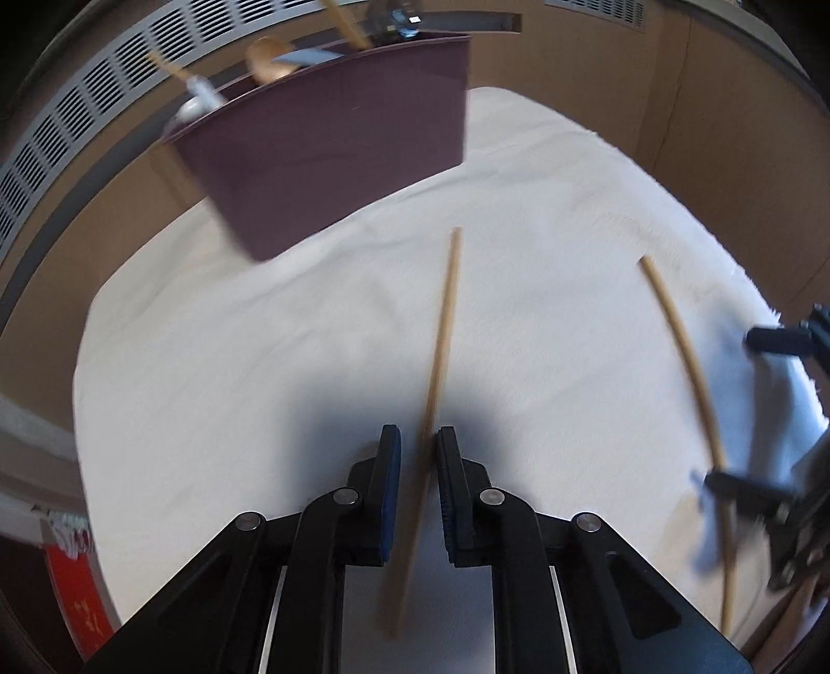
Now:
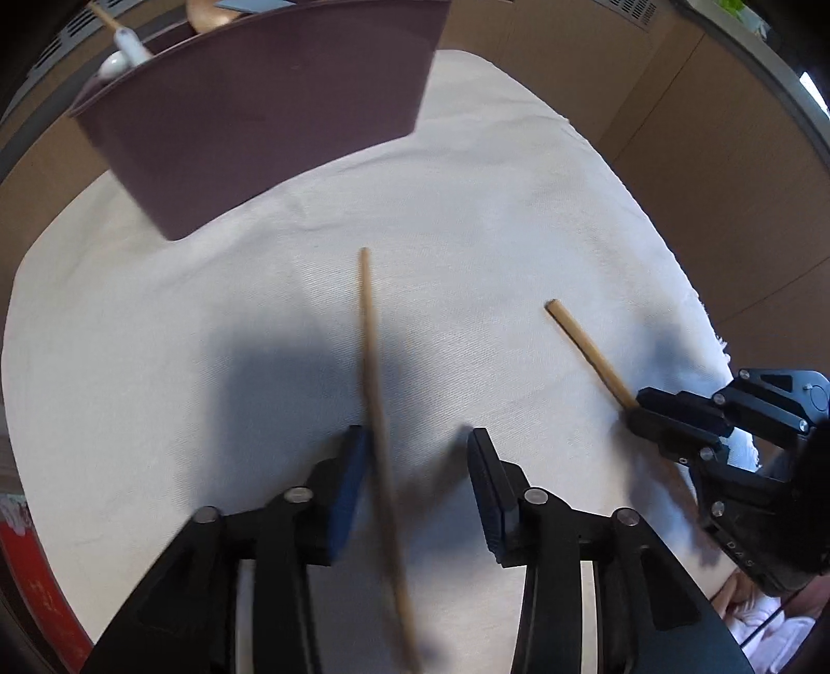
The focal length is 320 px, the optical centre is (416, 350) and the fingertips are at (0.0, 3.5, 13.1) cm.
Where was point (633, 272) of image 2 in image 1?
[677, 255]
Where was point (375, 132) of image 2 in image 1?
[430, 165]
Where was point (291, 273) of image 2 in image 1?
[373, 281]
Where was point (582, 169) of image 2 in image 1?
[616, 173]
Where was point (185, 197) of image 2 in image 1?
[271, 222]
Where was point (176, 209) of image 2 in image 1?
[264, 232]
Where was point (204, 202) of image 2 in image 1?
[288, 228]
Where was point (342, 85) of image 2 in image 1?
[397, 124]
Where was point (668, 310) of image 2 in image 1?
[716, 286]
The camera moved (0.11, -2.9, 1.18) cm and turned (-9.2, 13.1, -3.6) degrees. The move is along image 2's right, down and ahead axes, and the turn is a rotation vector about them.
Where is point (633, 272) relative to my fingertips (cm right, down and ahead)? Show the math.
Same point in image 1: (677, 255)
Lens distortion: too large to triangulate
Estimated depth ≈ 16.3 cm
Right of the camera ≈ 13.7 cm
Down from the camera ≈ -4.9 cm
Offset = (right, down, depth) - fingertips = (13.7, -4.9, 16.3) - (0.0, 3.5, 13.1) = (13.7, -8.4, 3.2) cm
Between the fingers? no
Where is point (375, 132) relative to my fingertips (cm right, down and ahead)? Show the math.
Same point in image 1: (430, 165)
Lens distortion: too large to triangulate
Estimated depth ≈ 16.1 cm
Right of the camera ≈ -2.5 cm
Down from the camera ≈ -13.3 cm
Offset = (right, down, depth) - fingertips = (-2.5, -13.3, 16.1) - (0.0, 3.5, 13.1) = (-2.5, -16.8, 3.0) cm
Between the fingers? no
